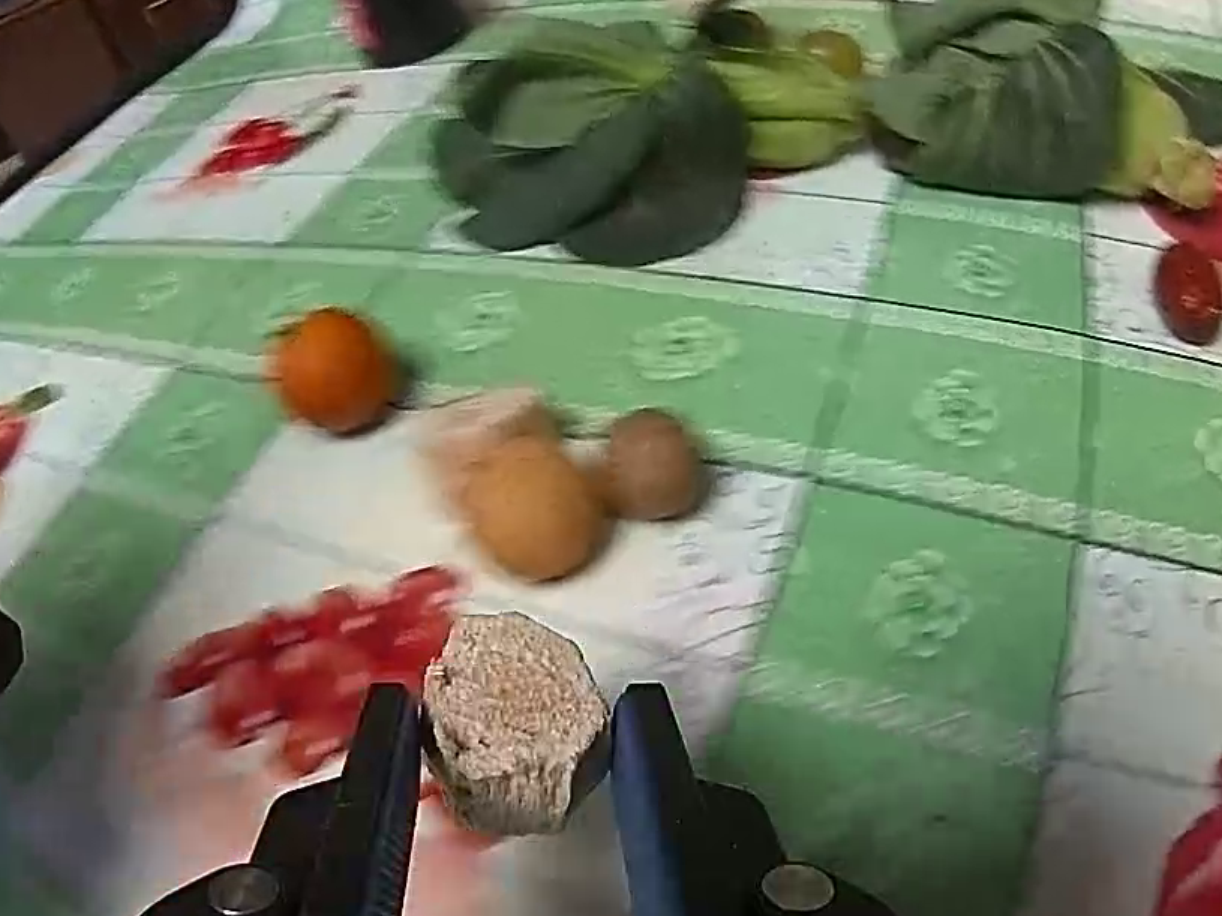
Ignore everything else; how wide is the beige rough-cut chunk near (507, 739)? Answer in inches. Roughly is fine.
1 in.

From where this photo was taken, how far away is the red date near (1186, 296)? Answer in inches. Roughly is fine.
7 in.

